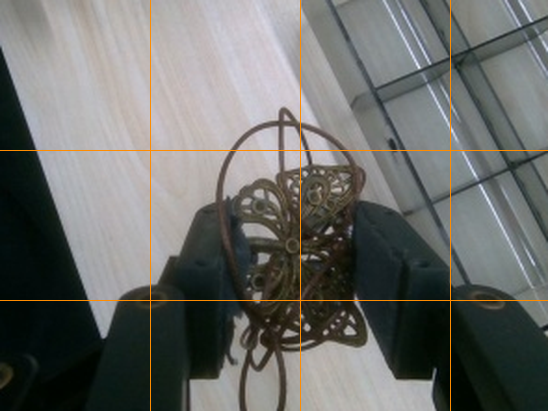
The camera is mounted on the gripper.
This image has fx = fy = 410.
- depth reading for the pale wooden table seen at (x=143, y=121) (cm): 21
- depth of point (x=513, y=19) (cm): 23
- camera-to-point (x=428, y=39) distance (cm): 22
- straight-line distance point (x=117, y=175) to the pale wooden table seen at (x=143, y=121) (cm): 3
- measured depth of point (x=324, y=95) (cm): 22
